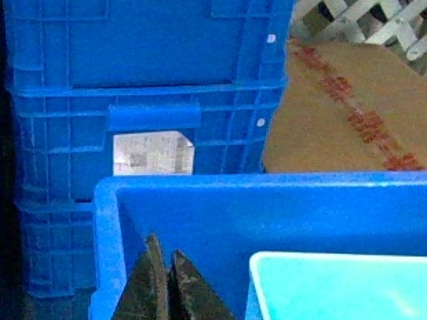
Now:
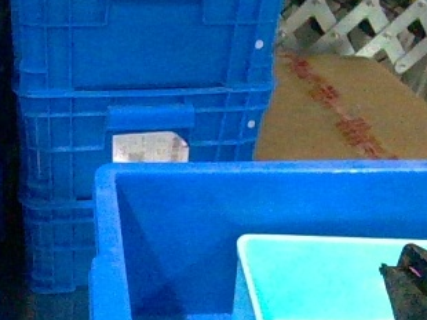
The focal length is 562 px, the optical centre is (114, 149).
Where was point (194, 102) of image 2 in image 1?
[201, 101]
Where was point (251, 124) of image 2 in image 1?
[261, 123]
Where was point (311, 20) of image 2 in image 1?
[321, 5]
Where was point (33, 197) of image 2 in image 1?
[29, 200]
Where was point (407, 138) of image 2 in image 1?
[422, 133]
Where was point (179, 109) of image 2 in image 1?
[185, 108]
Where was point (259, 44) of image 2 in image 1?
[271, 38]
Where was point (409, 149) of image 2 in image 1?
[425, 145]
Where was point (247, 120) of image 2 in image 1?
[256, 119]
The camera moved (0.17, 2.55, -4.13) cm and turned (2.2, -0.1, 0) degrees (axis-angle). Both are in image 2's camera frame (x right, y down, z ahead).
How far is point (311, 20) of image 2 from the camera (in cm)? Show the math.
Same point in image 1: (321, 5)
Lens distortion: small
With the camera's turn undone = (321, 5) rotated by (-2.2, 0.1, 0) degrees = (320, 28)
Disparity in x = 320 − 311 = 9 px, too small to triangulate
Estimated depth ≈ 113.0 cm
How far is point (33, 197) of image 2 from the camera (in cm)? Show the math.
Same point in image 1: (29, 200)
Lens distortion: small
With the camera's turn undone = (29, 200) rotated by (-2.2, 0.1, 0) degrees = (30, 222)
Disparity in y = 222 − 197 = 25 px
Pixels from centre = 222 − 149 = 73 px
Depth = (focal length × move down − pixels from centre × move ahead) / disparity = (562 × 2.55 − 73 × (-4.13)) / 25 = (1433.1 − (-301.49)) / 25 = 1734.59 / 25 = 69.4 cm
